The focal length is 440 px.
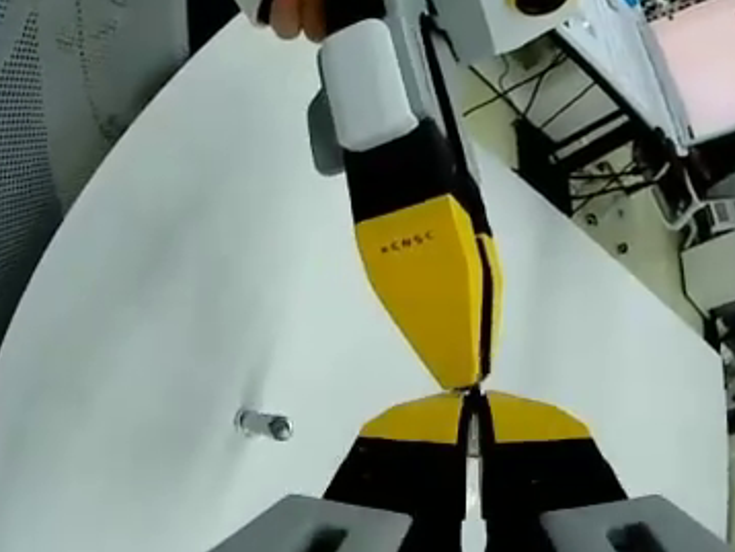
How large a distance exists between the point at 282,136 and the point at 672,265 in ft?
11.579

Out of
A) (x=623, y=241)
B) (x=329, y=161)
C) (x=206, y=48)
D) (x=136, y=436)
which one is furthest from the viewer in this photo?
(x=623, y=241)

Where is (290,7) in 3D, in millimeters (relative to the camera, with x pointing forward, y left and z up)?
(142, 34, 100)

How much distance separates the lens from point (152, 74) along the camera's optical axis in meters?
0.279

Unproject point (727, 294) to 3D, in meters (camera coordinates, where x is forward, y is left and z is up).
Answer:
(2.558, -2.761, -0.273)

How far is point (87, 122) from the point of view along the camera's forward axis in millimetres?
244

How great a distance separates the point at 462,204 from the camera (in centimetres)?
10.8

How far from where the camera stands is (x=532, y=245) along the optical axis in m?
0.473

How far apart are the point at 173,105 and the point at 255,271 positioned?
138mm

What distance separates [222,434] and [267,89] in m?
0.265

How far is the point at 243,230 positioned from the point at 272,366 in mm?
94

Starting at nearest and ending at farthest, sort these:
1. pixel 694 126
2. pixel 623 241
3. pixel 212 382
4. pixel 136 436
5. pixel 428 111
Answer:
pixel 428 111 < pixel 136 436 < pixel 212 382 < pixel 694 126 < pixel 623 241

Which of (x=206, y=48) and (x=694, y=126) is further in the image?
(x=694, y=126)

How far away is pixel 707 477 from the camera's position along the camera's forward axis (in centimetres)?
59.6

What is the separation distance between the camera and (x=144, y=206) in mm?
260

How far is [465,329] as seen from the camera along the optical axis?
10.6cm

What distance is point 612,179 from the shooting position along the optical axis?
6.992 feet

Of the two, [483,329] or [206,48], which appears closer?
[483,329]

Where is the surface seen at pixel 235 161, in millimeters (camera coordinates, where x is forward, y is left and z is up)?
(306, 101, 81)

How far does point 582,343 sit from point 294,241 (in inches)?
14.23

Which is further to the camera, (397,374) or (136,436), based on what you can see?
(397,374)

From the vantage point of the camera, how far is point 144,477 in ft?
0.705

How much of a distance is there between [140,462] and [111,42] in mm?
261
